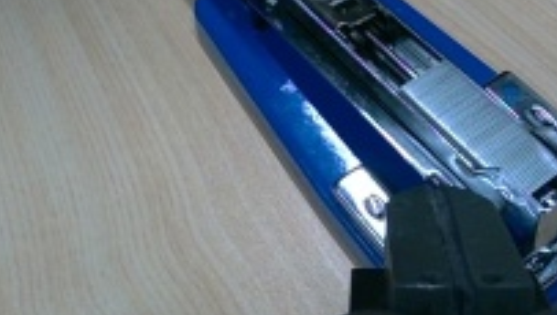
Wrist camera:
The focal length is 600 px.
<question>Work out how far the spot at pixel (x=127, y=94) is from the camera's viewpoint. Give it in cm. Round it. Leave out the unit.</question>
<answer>19</answer>
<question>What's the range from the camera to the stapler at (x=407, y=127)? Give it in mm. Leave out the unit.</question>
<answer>126</answer>
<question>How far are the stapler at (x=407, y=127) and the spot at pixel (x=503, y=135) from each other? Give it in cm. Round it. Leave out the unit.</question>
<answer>2</answer>
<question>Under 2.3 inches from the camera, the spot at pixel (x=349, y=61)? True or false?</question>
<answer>False</answer>
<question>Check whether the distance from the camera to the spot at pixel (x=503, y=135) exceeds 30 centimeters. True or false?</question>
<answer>False</answer>
